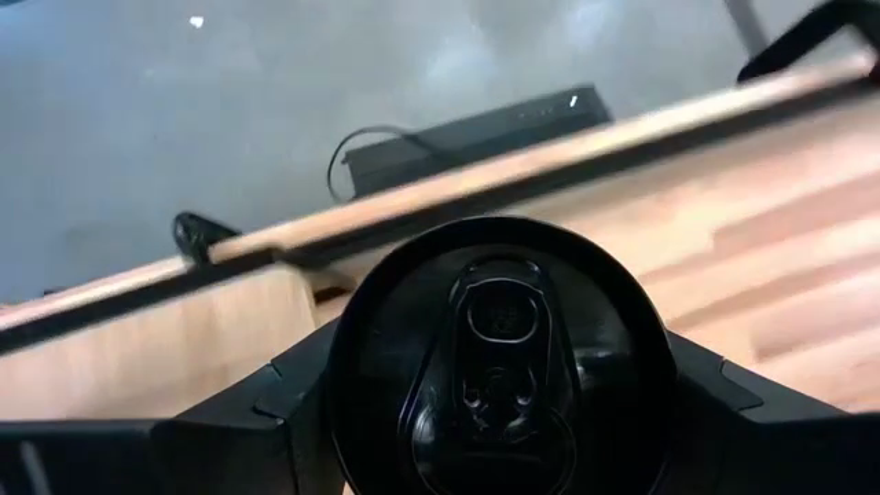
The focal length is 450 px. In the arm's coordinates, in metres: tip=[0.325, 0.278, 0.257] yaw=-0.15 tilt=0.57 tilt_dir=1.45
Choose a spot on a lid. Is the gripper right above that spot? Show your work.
Lid: pixel (502, 343)
Where the gripper would land: (484, 329)
Offset right in the picture: about 0.000 m
Offset up in the picture: about -0.005 m
Picture right, in the arm's axes = (cos(yaw), sin(yaw)) = (cos(-0.15), sin(-0.15)) = (0.989, -0.149)
Picture up, in the arm's axes = (-sin(yaw), cos(yaw)) = (0.149, 0.989)
Move = offset right * picture right + offset up * picture up = 0.000 * (0.989, -0.149) + (-0.005) * (0.149, 0.989) = (-0.001, -0.005) m
Goal = tip + move = (0.325, 0.278) + (-0.001, -0.005) = (0.324, 0.273) m
Distance to move = sqrt((-0.001)^2 + (-0.005)^2) = 0.005 m
Lined up (within 0.02 m)? 0.005 < 0.02, so yes
